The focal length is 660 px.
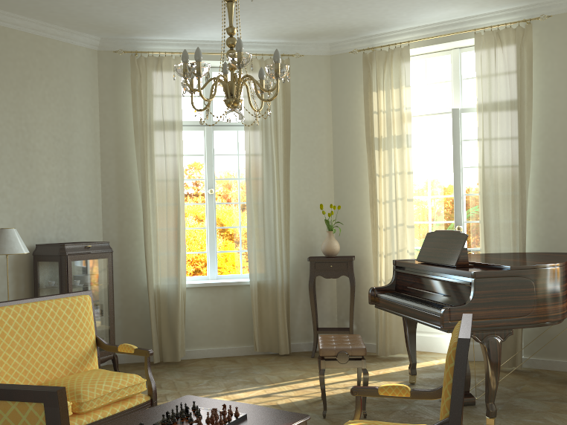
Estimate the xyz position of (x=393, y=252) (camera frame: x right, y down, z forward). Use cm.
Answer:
(121, 44, 729)

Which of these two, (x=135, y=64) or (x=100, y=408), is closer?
(x=100, y=408)

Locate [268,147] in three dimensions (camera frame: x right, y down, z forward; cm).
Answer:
(-17, -74, 750)

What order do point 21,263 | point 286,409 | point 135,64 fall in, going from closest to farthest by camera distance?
1. point 286,409
2. point 21,263
3. point 135,64

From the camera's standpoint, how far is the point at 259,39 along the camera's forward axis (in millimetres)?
7486

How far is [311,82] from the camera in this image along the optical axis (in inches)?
308

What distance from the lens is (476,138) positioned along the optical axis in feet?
23.3

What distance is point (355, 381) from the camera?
6281 mm

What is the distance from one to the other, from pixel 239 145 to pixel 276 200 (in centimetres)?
92

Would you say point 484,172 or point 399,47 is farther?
point 399,47

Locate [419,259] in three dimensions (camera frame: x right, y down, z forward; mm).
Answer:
(1182, 413, 5792)

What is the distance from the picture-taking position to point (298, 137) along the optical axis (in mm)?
7777

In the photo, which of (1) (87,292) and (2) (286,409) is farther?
(2) (286,409)

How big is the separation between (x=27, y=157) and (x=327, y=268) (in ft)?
11.0

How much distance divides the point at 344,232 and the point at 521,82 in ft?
8.26

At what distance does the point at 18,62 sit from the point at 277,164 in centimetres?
292

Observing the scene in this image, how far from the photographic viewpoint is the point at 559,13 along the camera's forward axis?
21.5ft

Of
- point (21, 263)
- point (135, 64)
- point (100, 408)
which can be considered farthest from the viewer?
point (135, 64)

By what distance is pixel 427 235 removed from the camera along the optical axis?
19.2ft

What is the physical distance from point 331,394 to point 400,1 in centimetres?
371

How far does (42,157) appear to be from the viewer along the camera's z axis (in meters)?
6.61

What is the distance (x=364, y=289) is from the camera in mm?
7661

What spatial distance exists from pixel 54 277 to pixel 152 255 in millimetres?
1277
